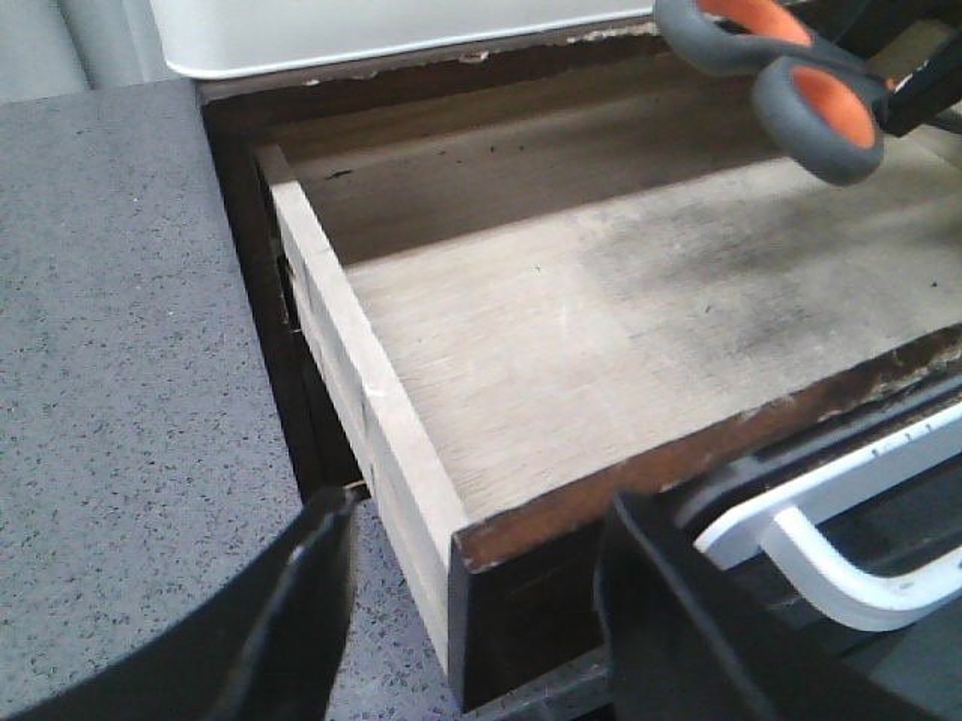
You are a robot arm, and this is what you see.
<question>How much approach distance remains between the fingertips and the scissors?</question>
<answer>5.2 inches.</answer>
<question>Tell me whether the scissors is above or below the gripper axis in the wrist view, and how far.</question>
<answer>Up 2.3 inches.</answer>
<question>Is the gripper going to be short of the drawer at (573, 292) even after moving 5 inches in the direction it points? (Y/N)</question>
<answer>Y.</answer>
